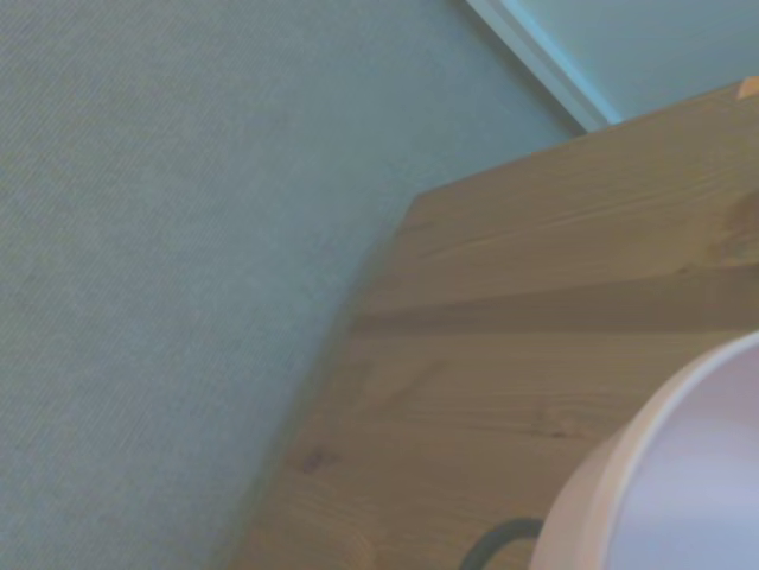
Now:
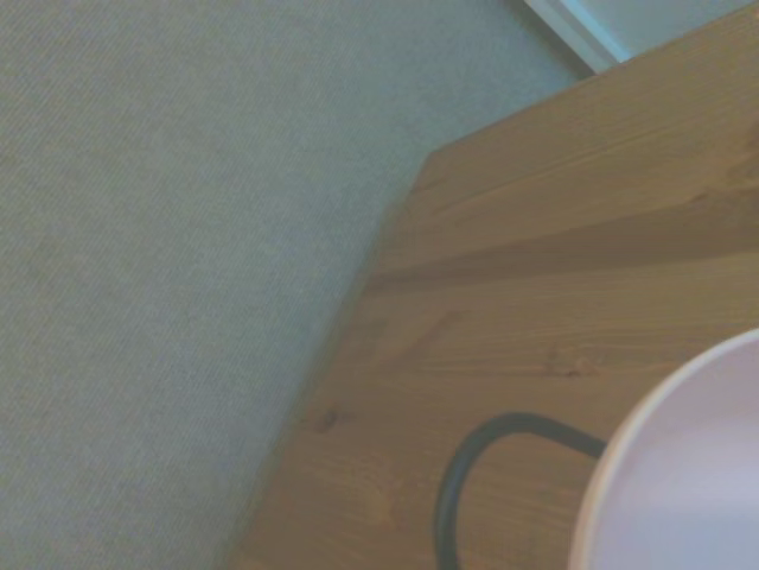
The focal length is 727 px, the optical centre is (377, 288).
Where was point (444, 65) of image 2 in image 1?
[430, 106]
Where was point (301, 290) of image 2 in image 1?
[286, 324]
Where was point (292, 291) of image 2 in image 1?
[277, 325]
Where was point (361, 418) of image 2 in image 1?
[346, 461]
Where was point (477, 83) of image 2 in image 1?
[462, 123]
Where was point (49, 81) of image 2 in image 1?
[43, 113]
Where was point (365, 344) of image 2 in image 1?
[351, 385]
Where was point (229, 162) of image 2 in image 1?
[219, 196]
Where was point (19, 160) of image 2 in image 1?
[10, 192]
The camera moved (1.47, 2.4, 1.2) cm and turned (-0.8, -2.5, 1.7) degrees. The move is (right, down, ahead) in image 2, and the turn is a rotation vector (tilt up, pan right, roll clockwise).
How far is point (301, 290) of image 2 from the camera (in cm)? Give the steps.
Same point in image 1: (286, 324)
Lens distortion: small
Corrected for the turn = (286, 324) rotated by (0.8, 2.5, -1.7) degrees = (319, 316)
Disparity in y = 316 - 290 = 26 px
Pixels from centre = 316 - 288 = 28 px
Depth = (focal length × move down - pixels from centre × move ahead) / disparity = (727 × 2.4 - 28 × 1.2) / 26 = (1744.8 - 33.6) / 26 = 1711.2 / 26 = 65.8 cm
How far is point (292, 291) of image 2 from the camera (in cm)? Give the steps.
Same point in image 1: (277, 325)
Lens distortion: small
Corrected for the turn = (277, 325) rotated by (0.8, 2.5, -1.7) degrees = (310, 317)
Disparity in y = 317 - 291 = 26 px
Pixels from centre = 317 - 288 = 29 px
Depth = (focal length × move down - pixels from centre × move ahead) / disparity = (727 × 2.4 - 29 × 1.2) / 26 = (1744.8 - 34.8) / 26 = 1710 / 26 = 65.8 cm
